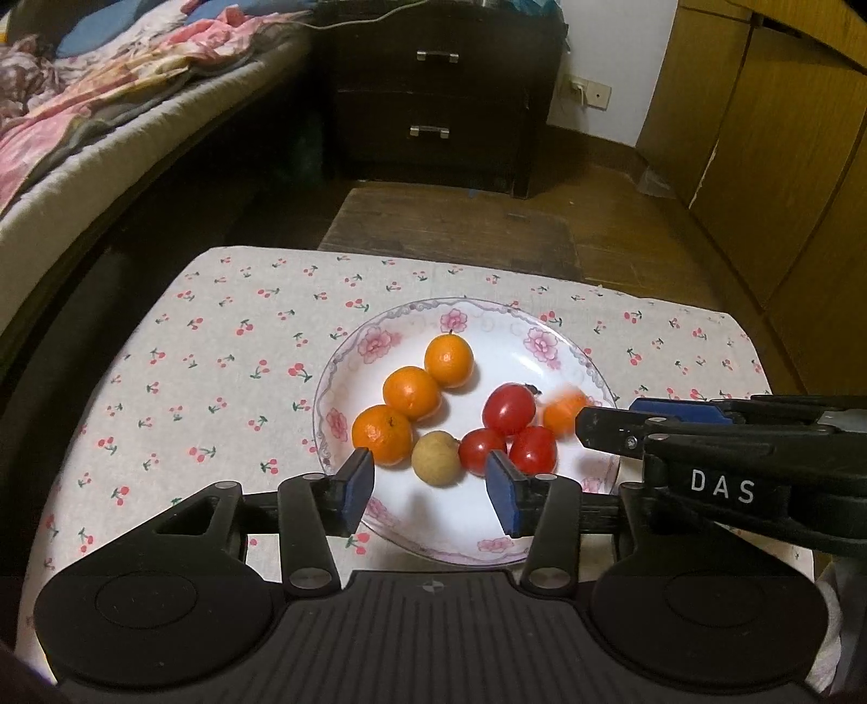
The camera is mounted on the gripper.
Q: Estimate the distance from the camera to the white flowered plate.
[A] 3.8 inches
[B] 0.8 inches
[C] 8.4 inches
[D] 1.8 inches
A: C
Q: Would a ruler show the small tan fruit seen at x=434, y=455 as wider than 0.62 inches?
[A] No
[B] Yes
A: B
Q: If you measured straight from the cherry-print cloth seen at x=206, y=397 to the small tan fruit seen at x=434, y=455 with a ruler, what would you get?
[A] 6.6 inches
[B] 3.8 inches
A: A
